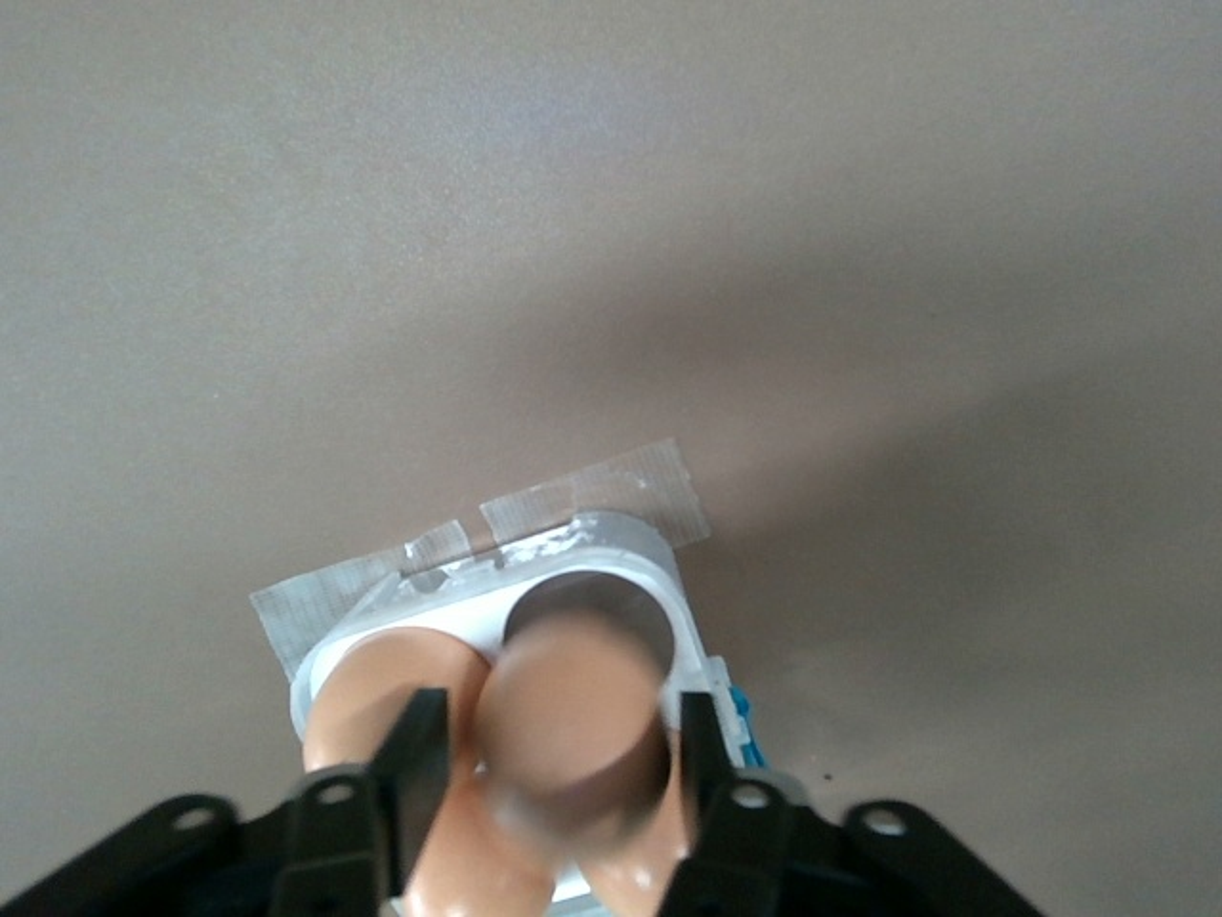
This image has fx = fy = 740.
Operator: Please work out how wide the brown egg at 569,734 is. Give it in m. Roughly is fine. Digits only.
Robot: 0.04
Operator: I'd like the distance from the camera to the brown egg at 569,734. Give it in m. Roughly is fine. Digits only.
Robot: 0.15
